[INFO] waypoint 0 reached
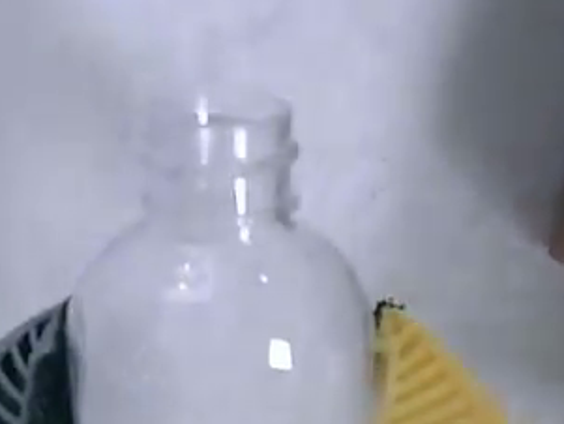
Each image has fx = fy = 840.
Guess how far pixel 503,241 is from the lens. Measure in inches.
7.0 in

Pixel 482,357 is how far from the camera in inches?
7.1 in

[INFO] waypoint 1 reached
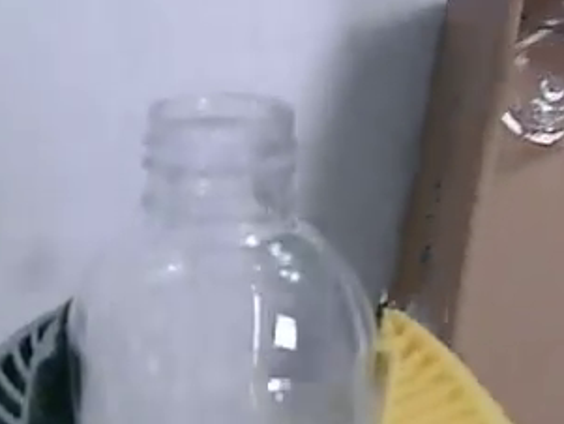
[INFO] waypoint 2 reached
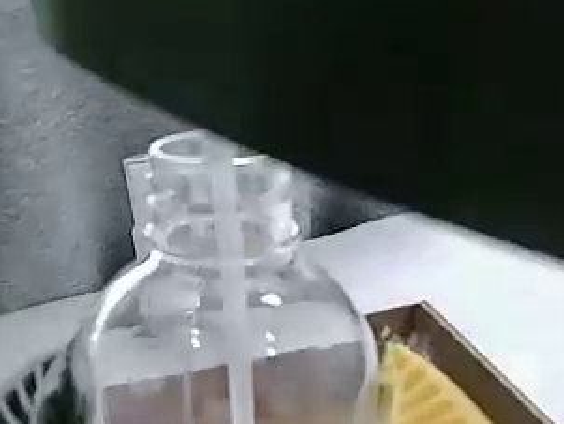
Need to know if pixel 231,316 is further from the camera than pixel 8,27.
No

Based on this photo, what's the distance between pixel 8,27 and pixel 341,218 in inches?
10.8 in

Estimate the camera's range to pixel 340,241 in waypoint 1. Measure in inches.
10.3 in

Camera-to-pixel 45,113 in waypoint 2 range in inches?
19.5 in

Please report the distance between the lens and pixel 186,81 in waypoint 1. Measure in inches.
10.4 in

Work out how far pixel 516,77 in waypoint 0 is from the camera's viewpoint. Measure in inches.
6.8 in

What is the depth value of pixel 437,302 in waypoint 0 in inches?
7.0 in

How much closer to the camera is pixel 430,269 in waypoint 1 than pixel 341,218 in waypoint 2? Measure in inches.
14.8 in

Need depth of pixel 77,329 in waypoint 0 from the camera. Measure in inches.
4.7 in

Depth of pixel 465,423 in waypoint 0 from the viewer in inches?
4.2 in

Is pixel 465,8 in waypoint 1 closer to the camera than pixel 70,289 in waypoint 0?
No

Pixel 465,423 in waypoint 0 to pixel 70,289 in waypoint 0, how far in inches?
3.4 in

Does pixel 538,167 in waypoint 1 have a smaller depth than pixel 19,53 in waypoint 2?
Yes

